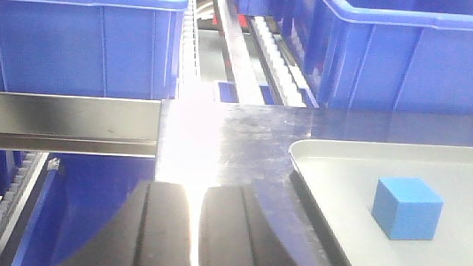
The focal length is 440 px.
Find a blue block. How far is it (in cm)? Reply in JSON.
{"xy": [407, 206], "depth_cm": 33.3}
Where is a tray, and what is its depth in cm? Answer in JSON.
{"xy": [336, 164], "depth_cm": 45.4}
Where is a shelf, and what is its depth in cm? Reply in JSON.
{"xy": [35, 121], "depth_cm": 61.4}
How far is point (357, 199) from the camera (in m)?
0.399
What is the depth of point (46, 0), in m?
0.515
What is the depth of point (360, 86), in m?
0.620
